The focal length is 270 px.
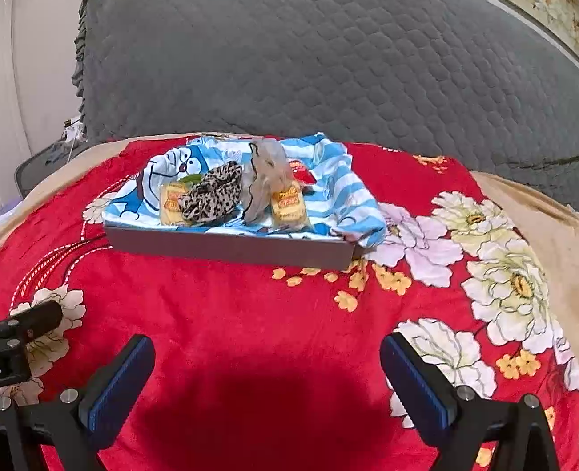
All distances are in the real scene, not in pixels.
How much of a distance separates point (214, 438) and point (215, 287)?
147 millimetres

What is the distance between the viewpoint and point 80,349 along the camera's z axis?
0.599 ft

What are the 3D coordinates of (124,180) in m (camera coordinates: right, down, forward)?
(-0.291, -0.105, 0.416)

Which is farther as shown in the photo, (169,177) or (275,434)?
(169,177)

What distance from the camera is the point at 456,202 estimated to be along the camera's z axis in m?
0.378

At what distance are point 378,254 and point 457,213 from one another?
0.187 m

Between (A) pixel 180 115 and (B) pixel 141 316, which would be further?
(A) pixel 180 115

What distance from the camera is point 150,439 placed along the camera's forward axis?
0.432 feet

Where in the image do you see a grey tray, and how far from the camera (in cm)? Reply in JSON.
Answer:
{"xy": [227, 250], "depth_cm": 28.3}

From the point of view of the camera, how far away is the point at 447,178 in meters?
0.446

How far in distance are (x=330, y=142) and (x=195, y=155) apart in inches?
9.16

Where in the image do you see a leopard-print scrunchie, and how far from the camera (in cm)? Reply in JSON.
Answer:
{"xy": [211, 197], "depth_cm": 32.5}

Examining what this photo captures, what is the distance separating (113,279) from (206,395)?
0.179m

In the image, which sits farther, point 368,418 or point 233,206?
point 233,206

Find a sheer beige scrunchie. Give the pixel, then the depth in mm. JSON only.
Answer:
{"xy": [267, 172], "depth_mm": 307}

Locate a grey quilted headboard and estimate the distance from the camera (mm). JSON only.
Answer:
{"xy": [316, 57], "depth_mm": 571}

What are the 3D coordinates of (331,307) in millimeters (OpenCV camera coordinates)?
(39, 64, 239)

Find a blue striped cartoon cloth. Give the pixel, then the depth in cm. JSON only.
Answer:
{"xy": [178, 163], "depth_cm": 44.6}

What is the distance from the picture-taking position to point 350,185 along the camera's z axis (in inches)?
12.91

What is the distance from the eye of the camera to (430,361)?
18.3 centimetres

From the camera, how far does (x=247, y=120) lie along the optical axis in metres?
0.662

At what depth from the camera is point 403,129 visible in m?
0.632

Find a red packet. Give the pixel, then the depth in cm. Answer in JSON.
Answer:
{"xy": [301, 170], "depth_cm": 37.7}
